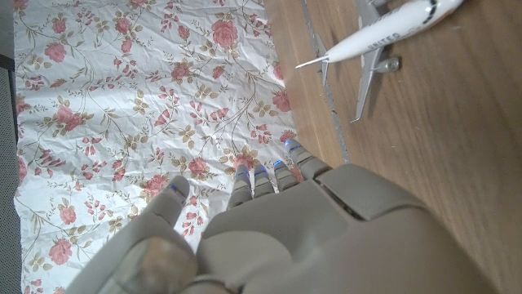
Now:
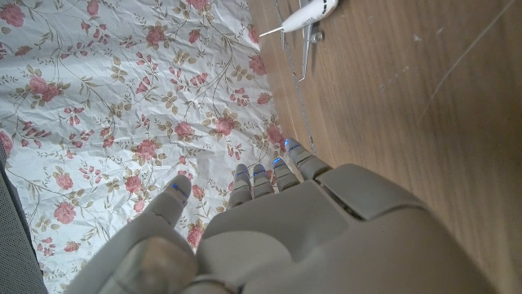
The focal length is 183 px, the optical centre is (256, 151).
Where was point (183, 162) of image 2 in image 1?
[194, 203]
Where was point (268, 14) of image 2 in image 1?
[300, 48]
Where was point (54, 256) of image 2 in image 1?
out of view
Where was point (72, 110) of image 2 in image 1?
[89, 140]
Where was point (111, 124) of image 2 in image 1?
[124, 156]
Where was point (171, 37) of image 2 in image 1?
[195, 72]
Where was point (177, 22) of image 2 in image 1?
[203, 59]
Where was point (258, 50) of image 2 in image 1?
[283, 86]
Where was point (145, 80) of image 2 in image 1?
[165, 113]
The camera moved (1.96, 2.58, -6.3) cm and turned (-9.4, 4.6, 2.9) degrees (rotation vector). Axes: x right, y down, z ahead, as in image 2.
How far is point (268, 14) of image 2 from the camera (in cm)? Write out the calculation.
Same point in image 1: (300, 48)
Lens distortion: small, but non-square pixels can throw off triangulation
Estimated depth ≈ 37.2 cm
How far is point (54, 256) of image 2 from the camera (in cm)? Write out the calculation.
Same point in image 1: out of view, so can't triangulate
Estimated depth ≈ 55.3 cm
